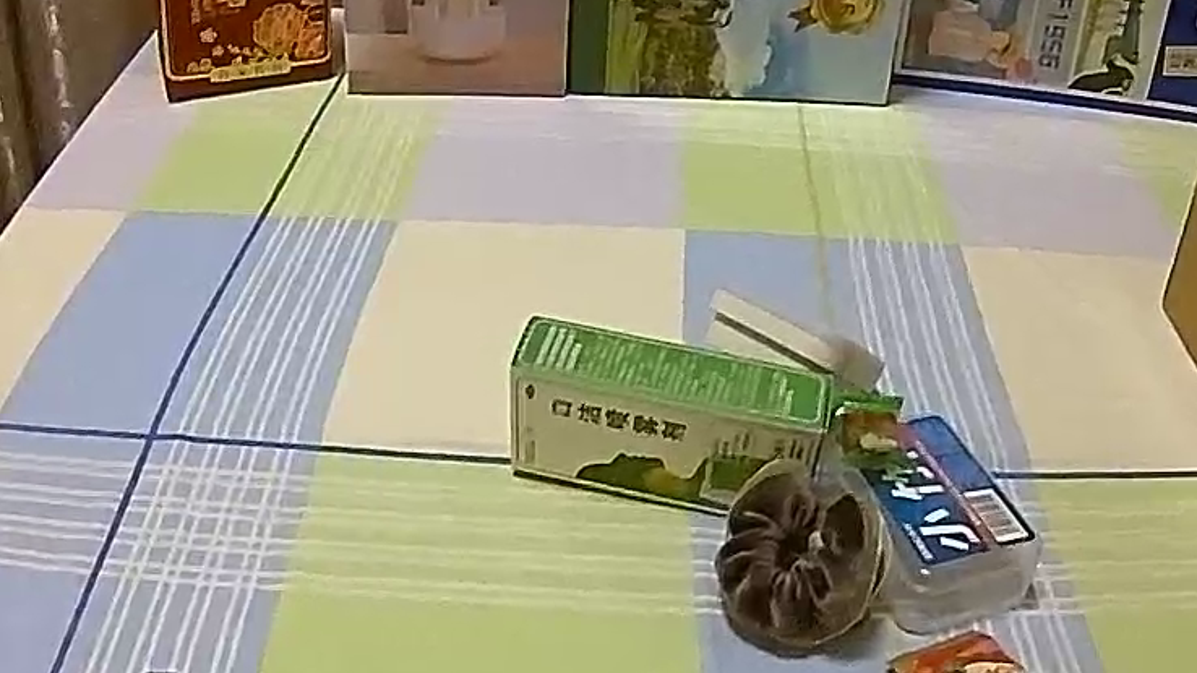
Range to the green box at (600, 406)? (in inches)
Its depth is about 17.2 inches.
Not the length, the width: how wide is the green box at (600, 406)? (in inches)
About 2.4 inches across.
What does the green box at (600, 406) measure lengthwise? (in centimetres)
Maybe 11.2 centimetres.
